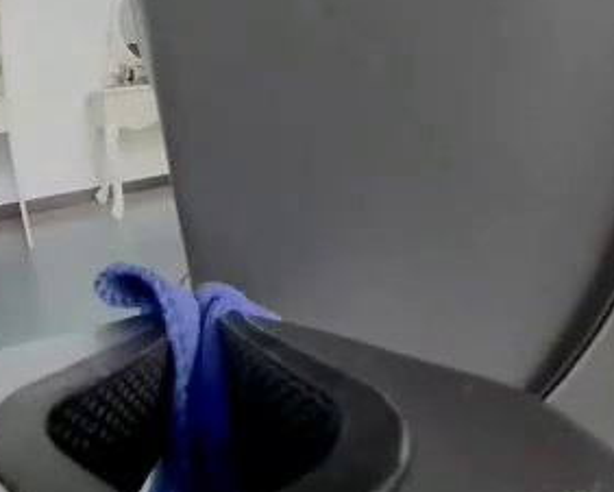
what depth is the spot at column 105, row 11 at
Approx. 149 cm

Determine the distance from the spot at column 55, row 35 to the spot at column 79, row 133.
Approx. 67 cm

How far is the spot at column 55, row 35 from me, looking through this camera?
Approx. 131 cm

